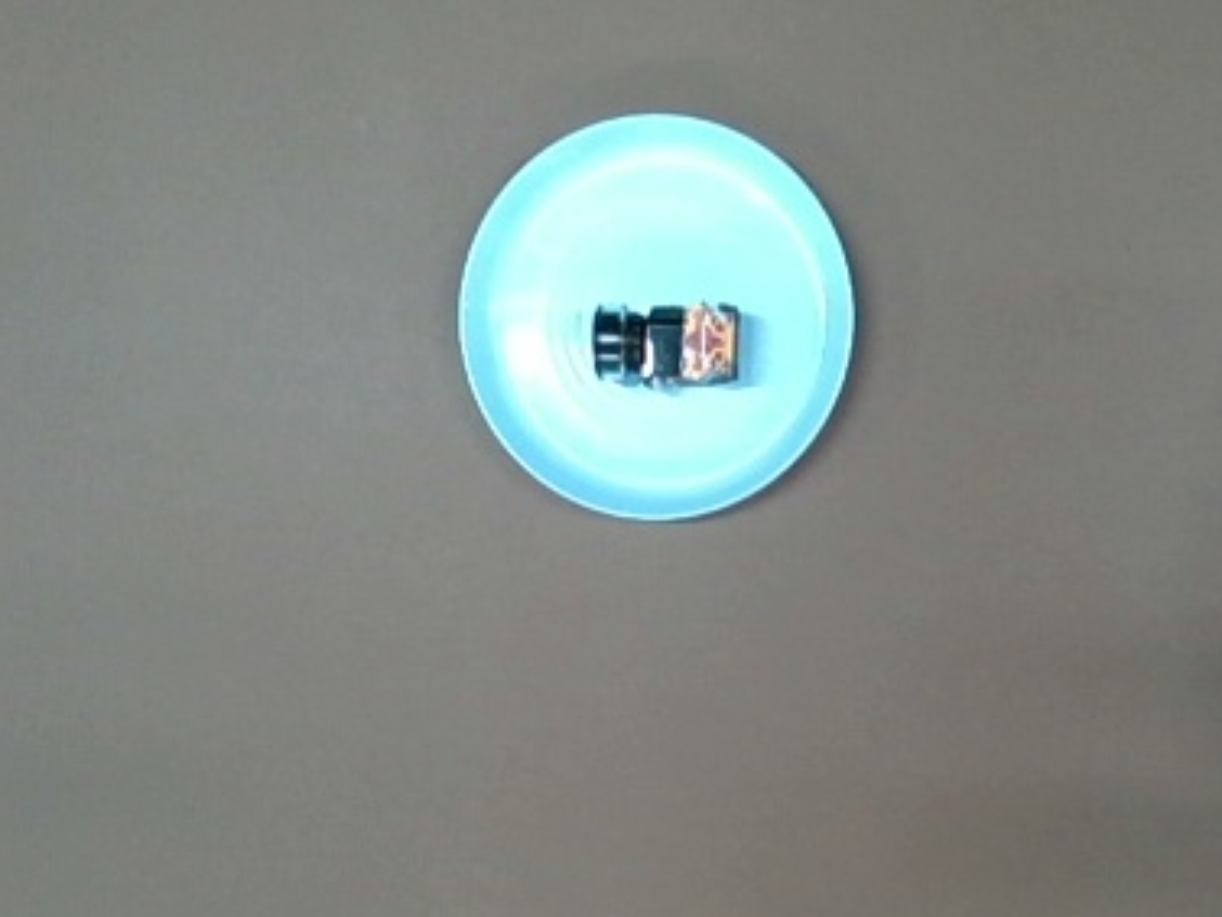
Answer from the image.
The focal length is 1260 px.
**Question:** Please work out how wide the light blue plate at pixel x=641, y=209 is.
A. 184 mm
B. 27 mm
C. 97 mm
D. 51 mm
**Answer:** A

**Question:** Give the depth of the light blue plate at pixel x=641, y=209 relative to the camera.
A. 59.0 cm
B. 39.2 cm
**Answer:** A

